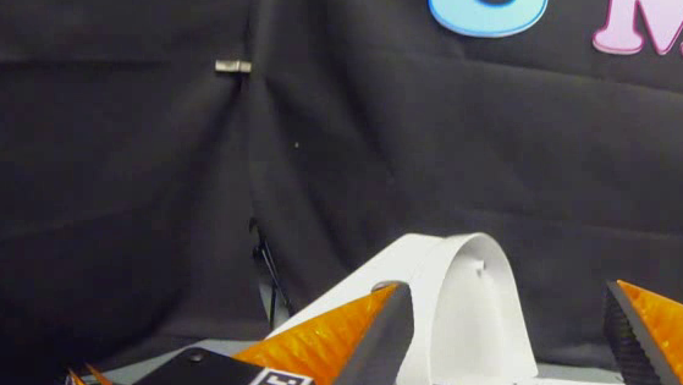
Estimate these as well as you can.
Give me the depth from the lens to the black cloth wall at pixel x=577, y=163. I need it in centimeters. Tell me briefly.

Estimated at 77.9 cm.

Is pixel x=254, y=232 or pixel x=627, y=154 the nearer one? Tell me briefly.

The closer one is pixel x=627, y=154.

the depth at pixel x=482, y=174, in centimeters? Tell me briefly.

Looks like 90.8 cm.

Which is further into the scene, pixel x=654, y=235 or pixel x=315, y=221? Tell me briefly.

Pixel x=315, y=221 is the farther one.

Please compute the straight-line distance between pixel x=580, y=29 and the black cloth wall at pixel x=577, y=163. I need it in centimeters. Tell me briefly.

Somewhere around 35.4 cm.

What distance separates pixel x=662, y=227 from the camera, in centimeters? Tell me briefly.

It's roughly 71.7 cm from the lens.

